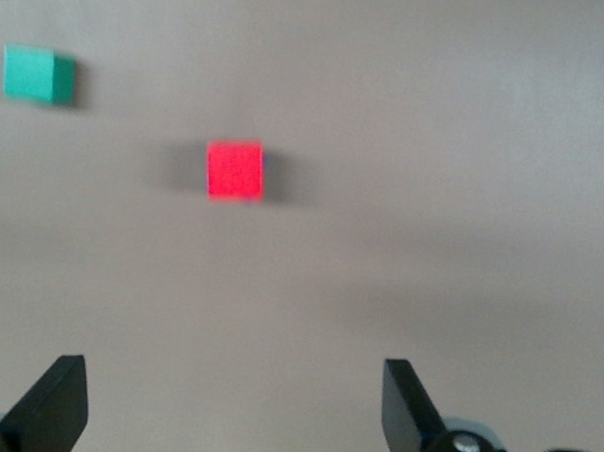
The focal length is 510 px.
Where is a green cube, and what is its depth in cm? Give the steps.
Pixel: (38, 76)
Opposite edges: (36, 102), (41, 48)
Apparent size = sqrt((41 - 36)**2 + (102 - 48)**2) = 54 px
Real size ~ 5.3 cm
Depth = focal length * real size / apparent size = 510 * 5.3 / 54 = 50.1 cm
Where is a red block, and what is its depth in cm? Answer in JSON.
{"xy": [234, 171], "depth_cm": 49.9}
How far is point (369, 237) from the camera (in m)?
0.568
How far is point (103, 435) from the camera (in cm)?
59.9
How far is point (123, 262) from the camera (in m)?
0.569
